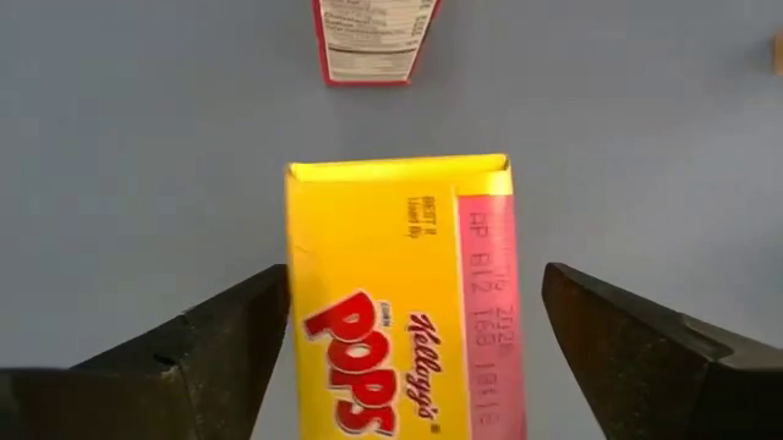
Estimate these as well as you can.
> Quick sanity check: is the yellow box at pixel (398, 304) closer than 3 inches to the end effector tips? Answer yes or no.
Yes
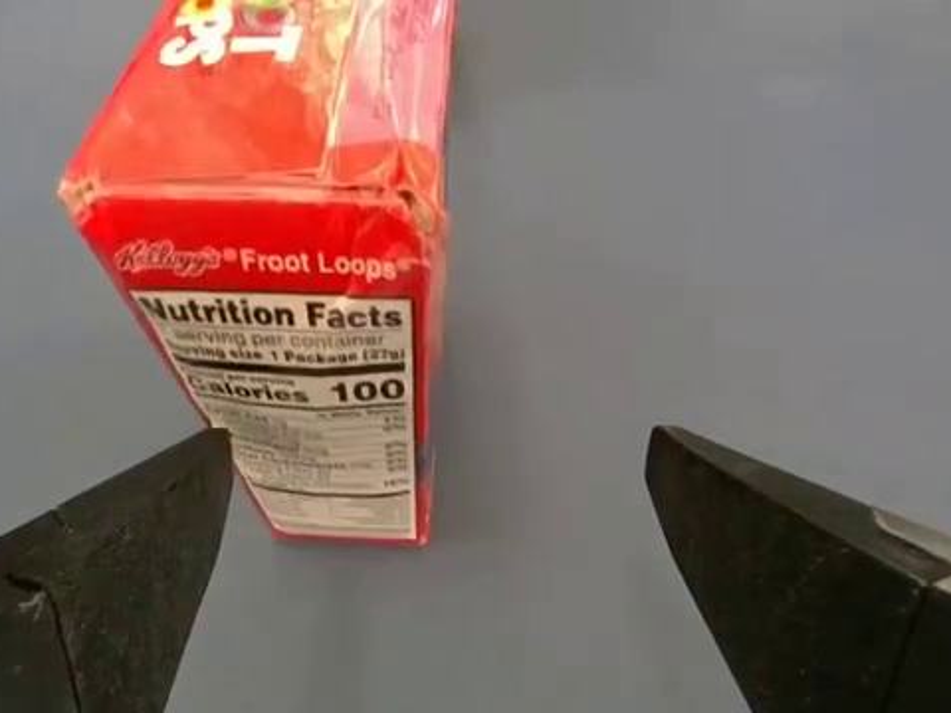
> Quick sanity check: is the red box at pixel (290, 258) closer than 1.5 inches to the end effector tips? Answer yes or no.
No
